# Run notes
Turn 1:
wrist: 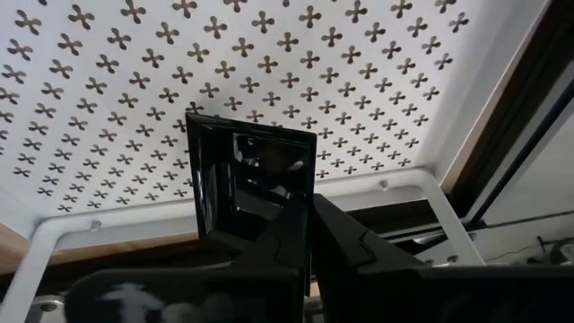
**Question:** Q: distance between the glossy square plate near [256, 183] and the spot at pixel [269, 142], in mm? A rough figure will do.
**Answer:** 22 mm

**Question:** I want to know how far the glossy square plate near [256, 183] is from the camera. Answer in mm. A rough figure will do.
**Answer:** Its depth is about 124 mm.

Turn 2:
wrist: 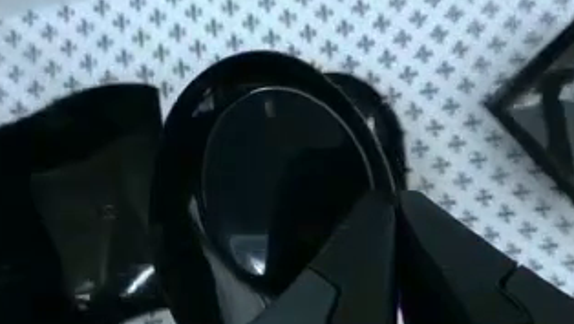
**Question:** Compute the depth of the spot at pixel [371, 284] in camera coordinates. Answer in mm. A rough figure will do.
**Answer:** Somewhere near 70 mm.

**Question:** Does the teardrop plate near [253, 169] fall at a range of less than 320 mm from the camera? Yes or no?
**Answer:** Yes.

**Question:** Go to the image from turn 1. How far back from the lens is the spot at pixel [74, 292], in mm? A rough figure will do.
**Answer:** Maybe 36 mm.

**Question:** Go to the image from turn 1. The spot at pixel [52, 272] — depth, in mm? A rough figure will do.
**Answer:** About 205 mm.

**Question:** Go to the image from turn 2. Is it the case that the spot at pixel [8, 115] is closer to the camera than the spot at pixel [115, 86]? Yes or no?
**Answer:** No.

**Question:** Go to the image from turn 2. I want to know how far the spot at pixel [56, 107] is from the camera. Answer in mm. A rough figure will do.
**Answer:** Its depth is about 231 mm.

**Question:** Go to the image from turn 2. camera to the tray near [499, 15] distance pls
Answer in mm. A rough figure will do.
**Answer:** It's about 248 mm away.

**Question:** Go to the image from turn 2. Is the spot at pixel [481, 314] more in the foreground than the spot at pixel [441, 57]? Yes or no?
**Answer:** Yes.

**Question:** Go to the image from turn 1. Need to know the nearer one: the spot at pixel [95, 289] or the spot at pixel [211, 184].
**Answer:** The spot at pixel [95, 289], by the look of it.

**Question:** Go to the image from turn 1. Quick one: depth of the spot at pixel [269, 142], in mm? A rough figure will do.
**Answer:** Approximately 111 mm.

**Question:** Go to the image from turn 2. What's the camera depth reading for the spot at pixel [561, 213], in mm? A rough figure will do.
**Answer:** Estimated at 242 mm.

